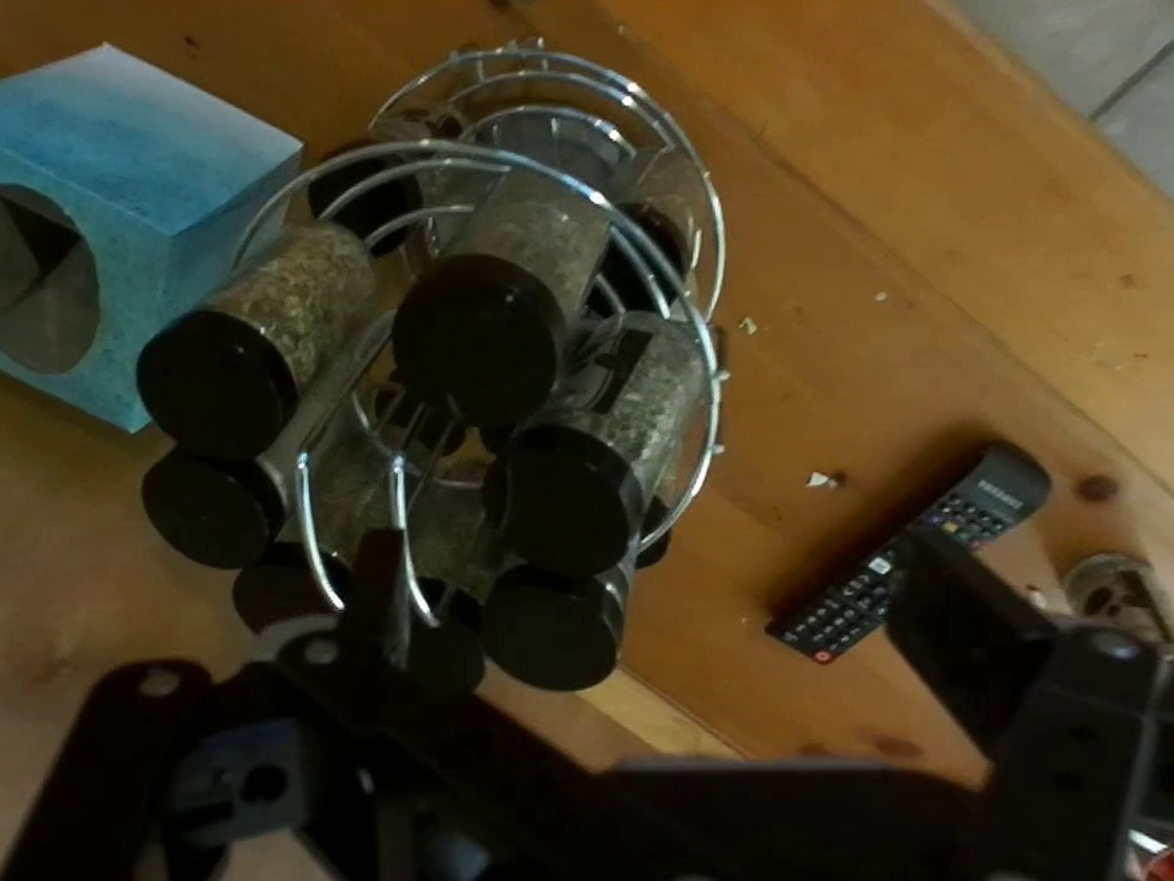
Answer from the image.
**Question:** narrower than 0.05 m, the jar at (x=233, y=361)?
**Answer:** yes

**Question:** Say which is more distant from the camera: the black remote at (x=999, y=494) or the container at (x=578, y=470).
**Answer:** the black remote

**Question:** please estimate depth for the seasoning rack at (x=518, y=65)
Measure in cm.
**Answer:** about 39.7 cm

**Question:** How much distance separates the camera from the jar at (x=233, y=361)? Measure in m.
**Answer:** about 0.247 m

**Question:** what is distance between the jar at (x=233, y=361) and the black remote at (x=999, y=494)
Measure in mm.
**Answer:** about 376 mm

